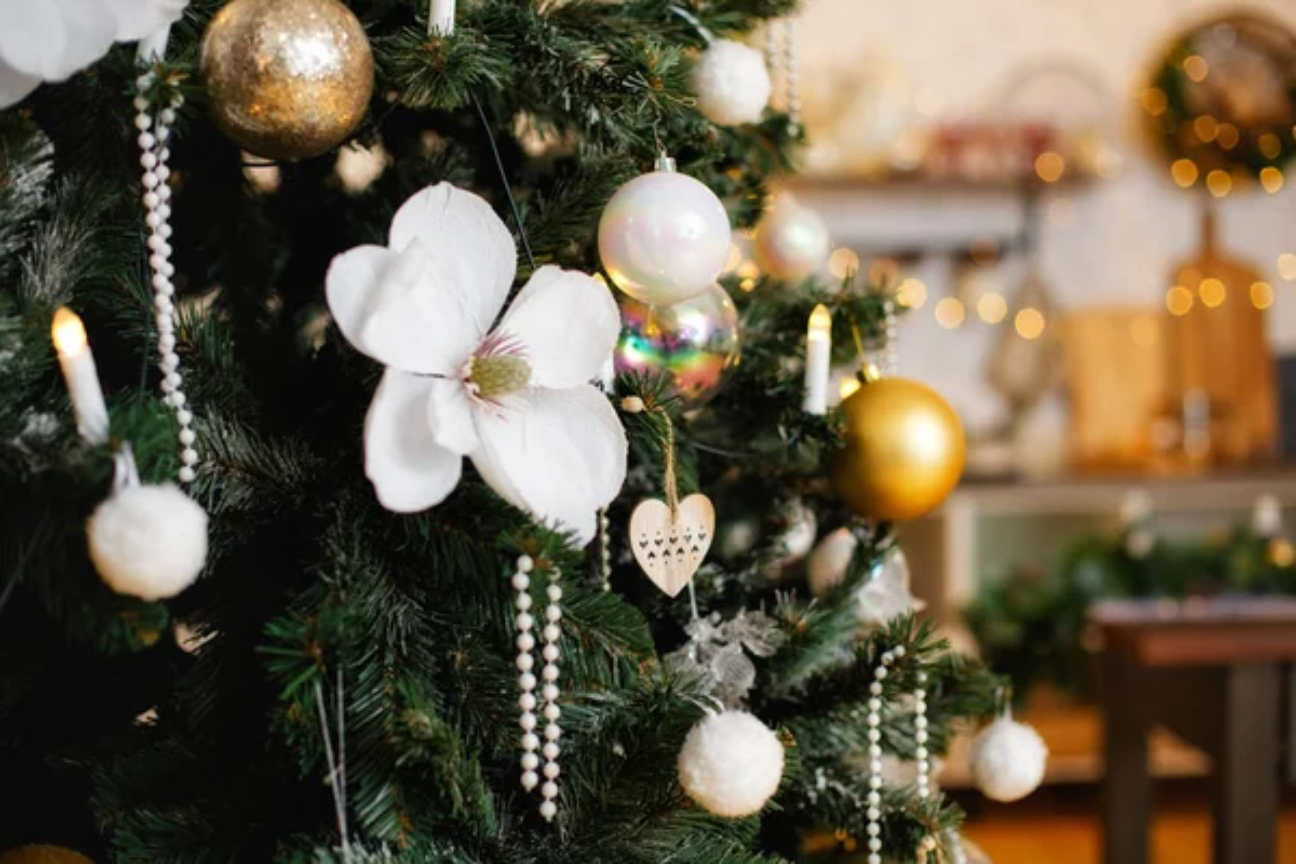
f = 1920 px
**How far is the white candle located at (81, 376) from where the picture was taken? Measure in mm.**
The camera is 979 mm from the white candle located at (81, 376).

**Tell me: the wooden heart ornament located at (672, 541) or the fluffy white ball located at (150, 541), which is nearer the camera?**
The fluffy white ball is closest.

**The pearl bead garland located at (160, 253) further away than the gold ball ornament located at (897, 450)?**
no

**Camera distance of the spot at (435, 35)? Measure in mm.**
Roughly 1094 mm from the viewpoint.

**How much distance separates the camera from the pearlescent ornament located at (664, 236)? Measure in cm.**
Around 111.0 cm.

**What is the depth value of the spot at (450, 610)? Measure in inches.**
Its depth is about 44.8 in.

